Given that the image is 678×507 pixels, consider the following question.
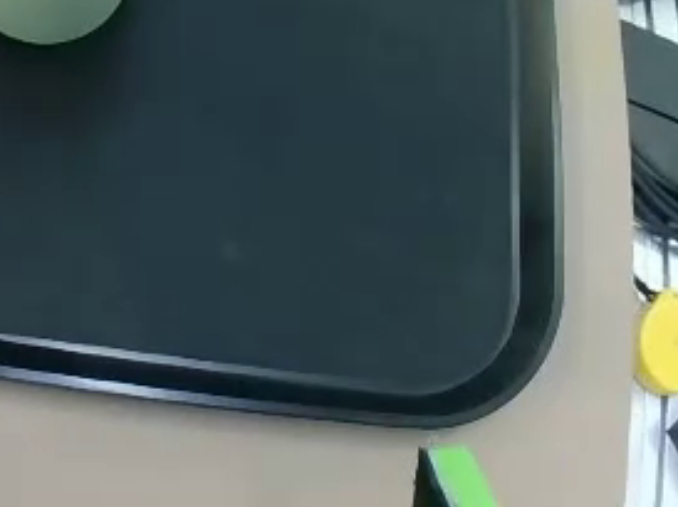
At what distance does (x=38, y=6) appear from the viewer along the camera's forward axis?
29.7cm

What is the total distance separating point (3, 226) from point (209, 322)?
3.27 inches

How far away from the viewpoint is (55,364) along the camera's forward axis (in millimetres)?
304

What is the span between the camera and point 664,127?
1.866 feet

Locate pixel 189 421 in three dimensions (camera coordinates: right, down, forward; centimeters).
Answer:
(-5.2, 6.1, 31.6)

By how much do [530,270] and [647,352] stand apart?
20.5cm

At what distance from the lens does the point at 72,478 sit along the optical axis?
30.0cm

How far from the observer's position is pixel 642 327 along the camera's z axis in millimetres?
529

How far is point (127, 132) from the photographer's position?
331 mm

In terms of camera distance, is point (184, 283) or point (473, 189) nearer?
point (184, 283)

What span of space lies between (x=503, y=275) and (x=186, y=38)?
0.158m

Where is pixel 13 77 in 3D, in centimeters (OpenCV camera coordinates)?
(-12.4, -6.7, 32.3)

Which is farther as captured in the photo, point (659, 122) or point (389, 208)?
point (659, 122)

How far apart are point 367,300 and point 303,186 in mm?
50

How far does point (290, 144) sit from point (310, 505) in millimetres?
137

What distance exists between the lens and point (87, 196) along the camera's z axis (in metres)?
0.321

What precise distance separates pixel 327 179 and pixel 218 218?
46mm

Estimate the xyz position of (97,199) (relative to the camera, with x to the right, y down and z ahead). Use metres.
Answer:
(-0.089, -0.020, 0.322)

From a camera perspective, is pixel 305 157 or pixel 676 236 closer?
pixel 305 157

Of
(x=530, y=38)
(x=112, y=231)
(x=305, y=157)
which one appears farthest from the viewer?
(x=530, y=38)

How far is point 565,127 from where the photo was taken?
1.260 feet

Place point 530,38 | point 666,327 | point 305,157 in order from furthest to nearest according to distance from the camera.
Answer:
1. point 666,327
2. point 530,38
3. point 305,157

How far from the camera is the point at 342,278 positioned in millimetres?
341
